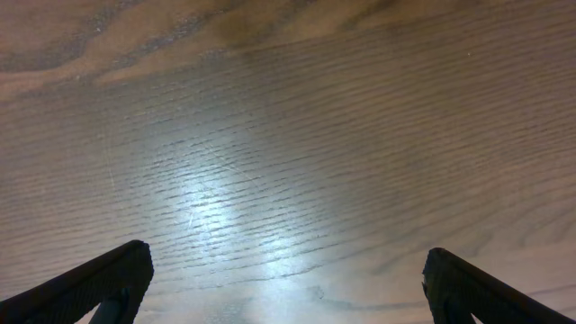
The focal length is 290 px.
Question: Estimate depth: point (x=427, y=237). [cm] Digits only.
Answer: 21.8

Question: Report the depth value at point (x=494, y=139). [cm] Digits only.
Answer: 18.9

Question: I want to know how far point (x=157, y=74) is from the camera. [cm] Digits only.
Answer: 16.8

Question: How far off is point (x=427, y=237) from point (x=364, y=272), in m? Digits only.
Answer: 0.055

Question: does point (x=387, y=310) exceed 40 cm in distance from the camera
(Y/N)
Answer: N.

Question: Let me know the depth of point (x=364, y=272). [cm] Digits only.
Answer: 22.9

